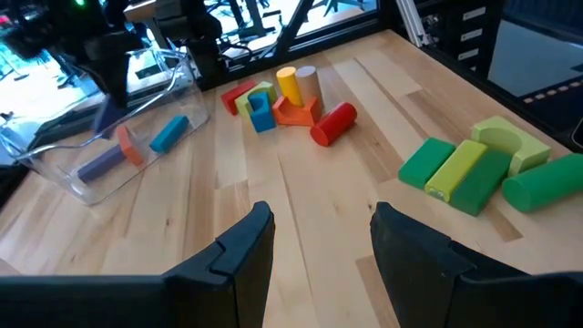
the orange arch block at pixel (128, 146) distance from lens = 16.3 in.
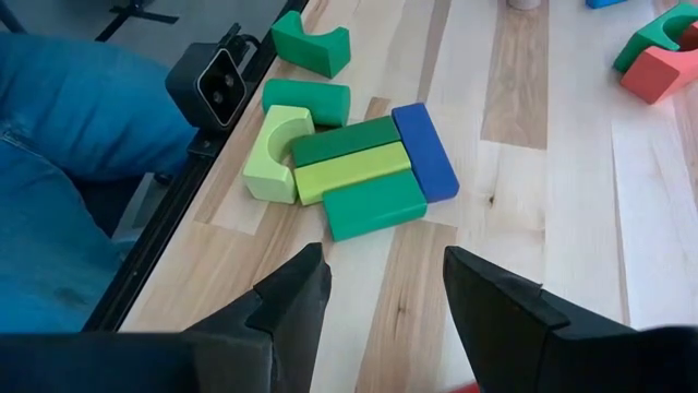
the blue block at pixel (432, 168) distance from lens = 9.0 in.
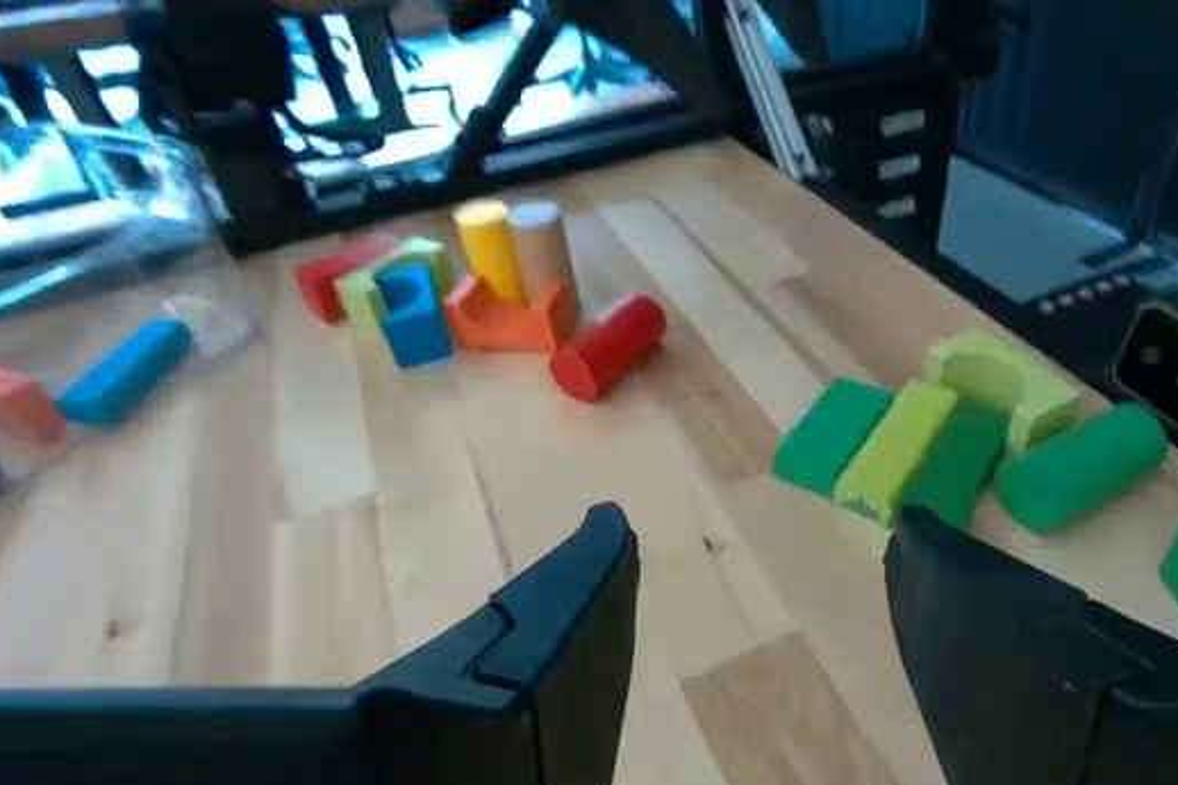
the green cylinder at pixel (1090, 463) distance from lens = 10.8 in.
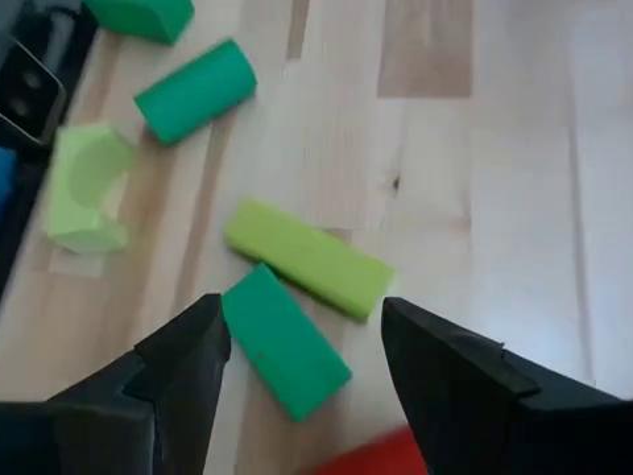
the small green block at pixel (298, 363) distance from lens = 6.7 in.
